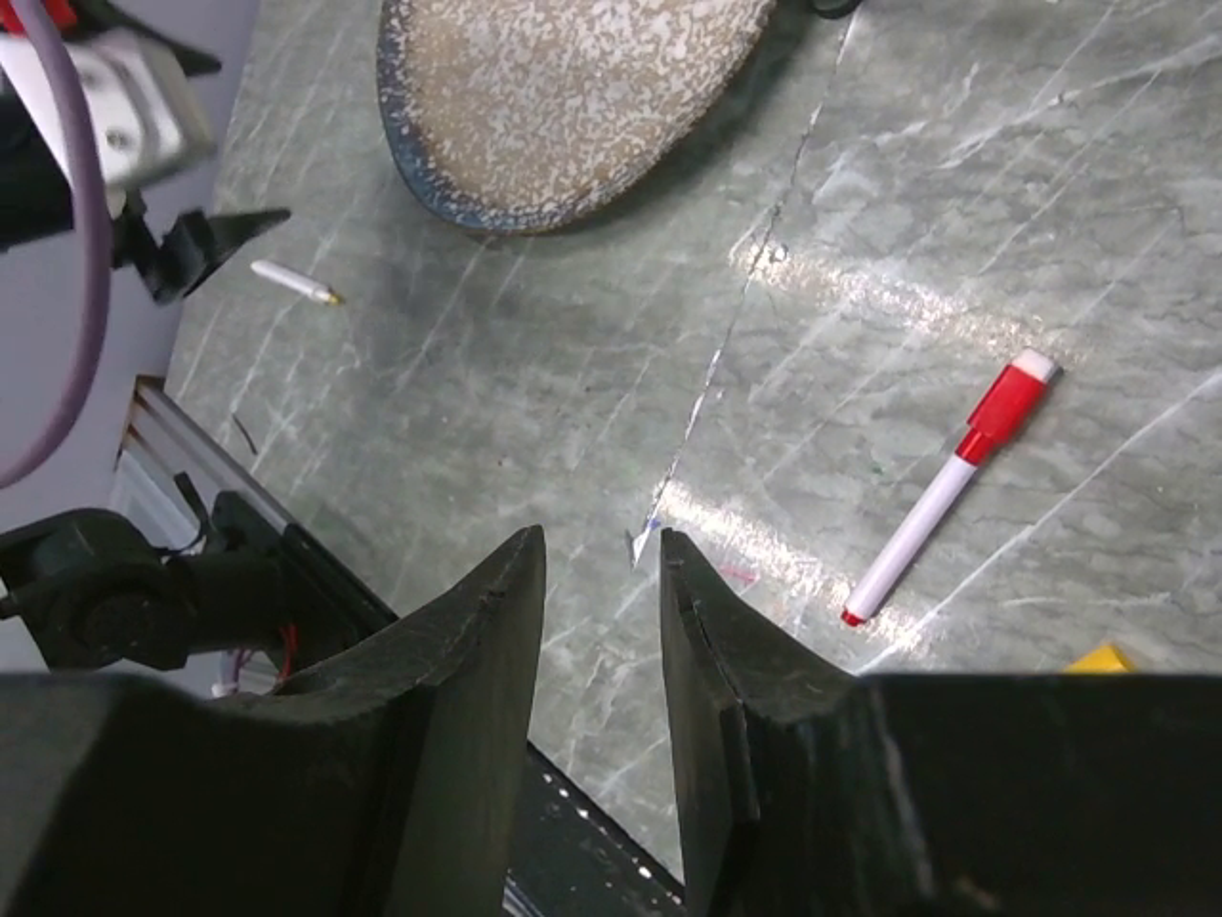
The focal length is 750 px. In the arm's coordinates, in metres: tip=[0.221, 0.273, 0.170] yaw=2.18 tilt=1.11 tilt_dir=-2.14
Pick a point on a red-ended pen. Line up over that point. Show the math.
Red-ended pen: at (1020, 386)
Spot straight below the gripper: (881, 540)
Error right in the image ≈ 0.051 m
Error up in the image ≈ 0.050 m
Image right, in the arm's axes = (cos(yaw), sin(yaw)) = (cos(2.18), sin(2.18)) = (-0.572, 0.820)
Image up, in the arm's axes = (-sin(yaw), cos(yaw)) = (-0.820, -0.572)
Move = error right × image right + error up × image up = 0.051 × (-0.572, 0.820) + 0.050 × (-0.820, -0.572) = (-0.070, 0.013) m
New position = tip + move = (0.221, 0.273) + (-0.070, 0.013) = (0.151, 0.286) m
Length of the move = √((-0.070)² + 0.013²) = 0.071 m
Lined up before the move (within 0.02 m)? 0.071 ≥ 0.02, so no
